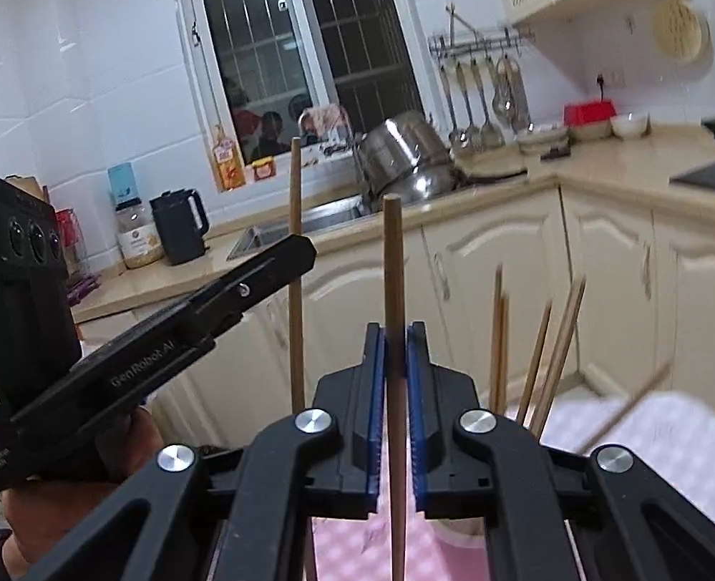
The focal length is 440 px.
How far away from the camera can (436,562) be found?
1.077 ft

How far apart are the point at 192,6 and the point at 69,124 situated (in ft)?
2.27

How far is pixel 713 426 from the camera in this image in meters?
0.32

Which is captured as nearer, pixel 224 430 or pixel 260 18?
pixel 224 430

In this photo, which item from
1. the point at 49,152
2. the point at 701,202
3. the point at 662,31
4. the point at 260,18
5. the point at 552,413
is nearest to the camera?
the point at 552,413

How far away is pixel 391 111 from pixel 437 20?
430 millimetres

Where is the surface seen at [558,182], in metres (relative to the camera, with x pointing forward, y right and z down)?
(1.156, 0.580, -0.303)

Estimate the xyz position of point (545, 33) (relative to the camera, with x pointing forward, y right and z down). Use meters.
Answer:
(1.524, 0.792, -1.075)

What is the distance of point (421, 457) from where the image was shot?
0.257 feet

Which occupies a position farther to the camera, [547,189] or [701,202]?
[547,189]

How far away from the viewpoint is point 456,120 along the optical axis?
1.63 meters

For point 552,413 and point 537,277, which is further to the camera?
point 537,277

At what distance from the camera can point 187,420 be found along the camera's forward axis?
1.30 metres

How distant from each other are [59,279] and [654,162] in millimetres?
1258

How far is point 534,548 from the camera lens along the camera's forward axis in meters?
0.05

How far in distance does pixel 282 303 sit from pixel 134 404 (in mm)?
1078

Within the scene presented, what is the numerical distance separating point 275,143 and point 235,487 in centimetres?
176.8

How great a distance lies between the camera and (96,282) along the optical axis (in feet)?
4.61

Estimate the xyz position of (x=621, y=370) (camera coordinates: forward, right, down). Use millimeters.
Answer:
(1127, 767, 265)

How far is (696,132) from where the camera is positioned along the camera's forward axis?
1079 mm

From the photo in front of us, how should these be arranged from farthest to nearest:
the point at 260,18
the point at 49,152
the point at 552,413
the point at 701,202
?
1. the point at 260,18
2. the point at 49,152
3. the point at 701,202
4. the point at 552,413

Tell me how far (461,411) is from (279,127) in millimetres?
1762

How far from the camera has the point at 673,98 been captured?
113.3 cm
